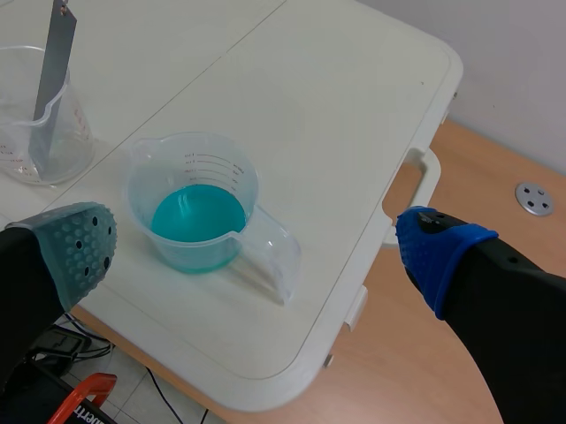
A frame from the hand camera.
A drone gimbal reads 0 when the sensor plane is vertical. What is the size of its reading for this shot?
61°
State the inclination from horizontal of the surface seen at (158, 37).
0°
